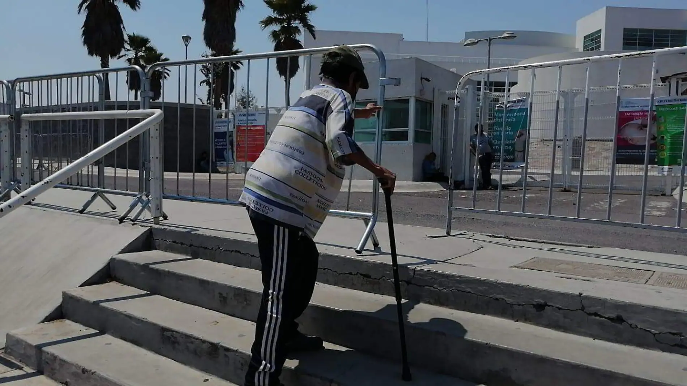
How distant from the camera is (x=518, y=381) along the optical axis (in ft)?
8.29

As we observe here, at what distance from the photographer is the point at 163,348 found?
353 cm

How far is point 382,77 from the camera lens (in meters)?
4.13

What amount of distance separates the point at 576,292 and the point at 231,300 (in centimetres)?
222

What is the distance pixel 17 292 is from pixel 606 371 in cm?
468

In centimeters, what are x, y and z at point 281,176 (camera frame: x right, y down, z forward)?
(-32, -8, 266)

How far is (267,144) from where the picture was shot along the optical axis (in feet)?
9.37

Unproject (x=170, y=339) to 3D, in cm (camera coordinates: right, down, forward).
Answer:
(-116, 98, 348)

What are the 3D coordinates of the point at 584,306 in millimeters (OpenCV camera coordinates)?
(1244, 585, 2691)

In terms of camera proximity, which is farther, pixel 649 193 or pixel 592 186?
pixel 649 193

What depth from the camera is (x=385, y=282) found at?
3383mm

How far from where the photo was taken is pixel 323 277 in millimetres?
3689

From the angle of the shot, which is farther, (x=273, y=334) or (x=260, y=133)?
(x=260, y=133)

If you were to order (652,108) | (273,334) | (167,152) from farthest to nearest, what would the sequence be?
(167,152)
(652,108)
(273,334)

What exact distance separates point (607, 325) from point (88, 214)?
5.15 meters

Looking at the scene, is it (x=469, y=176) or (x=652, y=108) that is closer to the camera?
(x=652, y=108)

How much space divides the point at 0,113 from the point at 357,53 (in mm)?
6198

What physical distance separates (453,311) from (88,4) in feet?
106

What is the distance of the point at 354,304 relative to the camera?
10.5 feet

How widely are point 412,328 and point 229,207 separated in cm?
421

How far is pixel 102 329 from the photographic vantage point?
155 inches

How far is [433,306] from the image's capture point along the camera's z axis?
3176mm

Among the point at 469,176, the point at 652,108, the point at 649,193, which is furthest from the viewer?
the point at 469,176
